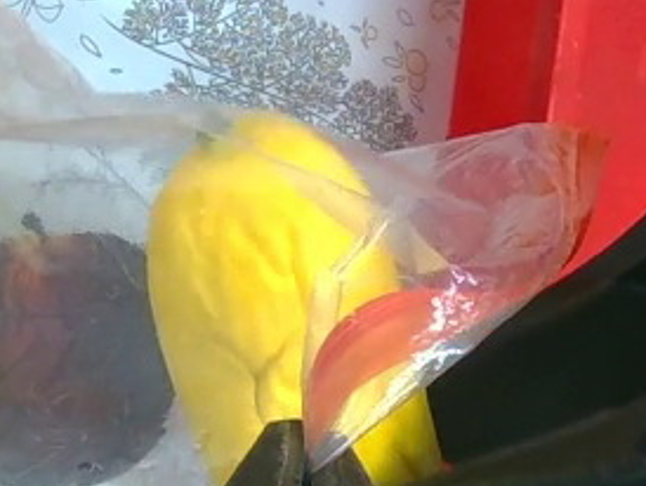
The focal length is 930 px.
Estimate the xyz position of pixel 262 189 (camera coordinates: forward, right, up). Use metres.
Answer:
(0.169, -0.011, 0.009)

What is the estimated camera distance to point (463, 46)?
386mm

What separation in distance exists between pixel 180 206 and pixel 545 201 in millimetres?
68

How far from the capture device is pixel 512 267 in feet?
0.532

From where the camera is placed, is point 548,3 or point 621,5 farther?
point 621,5

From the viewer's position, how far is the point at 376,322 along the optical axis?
5.86 inches

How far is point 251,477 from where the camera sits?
11.3cm

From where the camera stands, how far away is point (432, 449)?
216 millimetres

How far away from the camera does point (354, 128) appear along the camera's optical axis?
1.201 feet

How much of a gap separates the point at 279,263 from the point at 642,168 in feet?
1.095

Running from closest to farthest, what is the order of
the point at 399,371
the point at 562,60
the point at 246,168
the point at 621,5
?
the point at 399,371, the point at 246,168, the point at 562,60, the point at 621,5

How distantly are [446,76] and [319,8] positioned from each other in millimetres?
65

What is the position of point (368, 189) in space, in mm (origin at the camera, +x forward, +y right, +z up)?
(175, 9, 10)

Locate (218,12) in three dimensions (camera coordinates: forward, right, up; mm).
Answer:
(333, -37, 80)

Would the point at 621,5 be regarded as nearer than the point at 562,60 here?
No

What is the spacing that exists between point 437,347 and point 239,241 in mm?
41

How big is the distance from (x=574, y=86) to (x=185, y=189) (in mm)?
193

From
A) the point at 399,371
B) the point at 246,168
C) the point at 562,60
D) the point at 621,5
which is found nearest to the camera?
the point at 399,371

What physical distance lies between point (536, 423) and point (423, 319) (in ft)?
0.264

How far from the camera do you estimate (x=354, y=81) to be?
36.5 cm

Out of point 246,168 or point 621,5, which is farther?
point 621,5

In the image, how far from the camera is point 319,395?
0.139 meters

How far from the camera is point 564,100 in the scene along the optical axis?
0.321 m
